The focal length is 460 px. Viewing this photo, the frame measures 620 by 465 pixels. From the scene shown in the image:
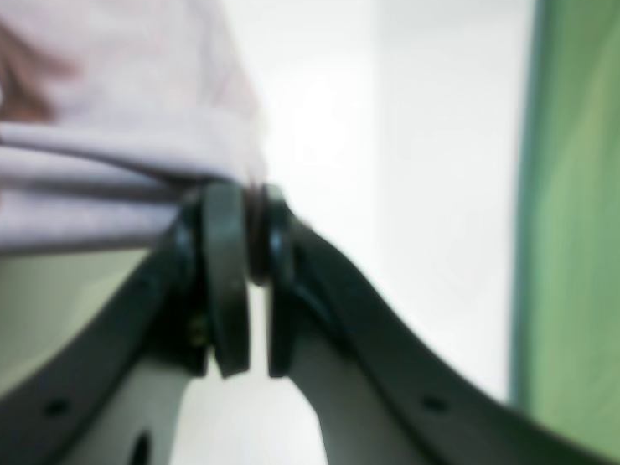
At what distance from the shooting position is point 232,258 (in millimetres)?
94

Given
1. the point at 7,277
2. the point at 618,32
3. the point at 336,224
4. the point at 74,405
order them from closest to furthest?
the point at 74,405, the point at 7,277, the point at 336,224, the point at 618,32

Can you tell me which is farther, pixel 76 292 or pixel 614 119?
pixel 614 119

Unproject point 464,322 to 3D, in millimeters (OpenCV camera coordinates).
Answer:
(87, 52, 275)

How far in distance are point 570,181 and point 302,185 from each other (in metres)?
0.179

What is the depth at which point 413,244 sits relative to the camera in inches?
10.61

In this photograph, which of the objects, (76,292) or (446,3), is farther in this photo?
(446,3)

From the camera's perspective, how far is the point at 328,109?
26.1 cm

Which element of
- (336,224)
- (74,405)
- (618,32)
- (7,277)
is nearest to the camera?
(74,405)

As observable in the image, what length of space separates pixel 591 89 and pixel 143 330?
0.351 meters

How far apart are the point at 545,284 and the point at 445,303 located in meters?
0.070

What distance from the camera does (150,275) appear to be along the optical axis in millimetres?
86

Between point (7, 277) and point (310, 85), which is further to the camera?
point (310, 85)

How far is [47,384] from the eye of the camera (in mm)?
58

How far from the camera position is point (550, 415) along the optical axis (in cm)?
28.7

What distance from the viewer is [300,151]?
25.1 cm

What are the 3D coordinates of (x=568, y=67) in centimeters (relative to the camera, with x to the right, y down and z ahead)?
(16.6, -10.7, 32.6)

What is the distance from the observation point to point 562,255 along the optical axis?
0.997 ft

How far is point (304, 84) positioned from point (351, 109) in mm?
30

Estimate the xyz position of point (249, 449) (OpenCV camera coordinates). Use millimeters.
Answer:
(-30, 106, 219)

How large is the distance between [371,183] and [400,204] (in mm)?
21

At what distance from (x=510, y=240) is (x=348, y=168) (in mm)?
112

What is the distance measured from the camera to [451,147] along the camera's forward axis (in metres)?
0.288
